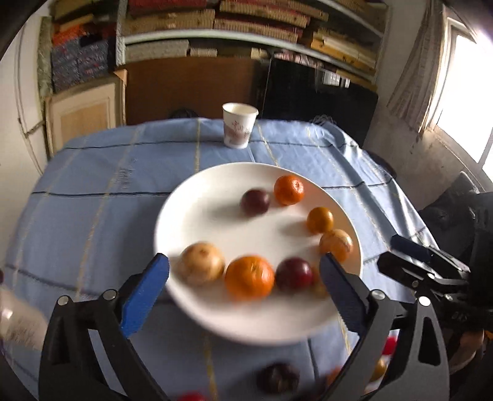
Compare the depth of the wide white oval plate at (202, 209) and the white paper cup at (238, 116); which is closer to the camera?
The closer one is the wide white oval plate.

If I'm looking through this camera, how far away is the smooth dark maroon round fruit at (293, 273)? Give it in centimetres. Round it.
Around 17 cm.

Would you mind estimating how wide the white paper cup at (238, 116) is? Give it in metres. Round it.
Around 0.06 m across.

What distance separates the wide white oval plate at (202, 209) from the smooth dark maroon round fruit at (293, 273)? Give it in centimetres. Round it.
Roughly 14 cm.

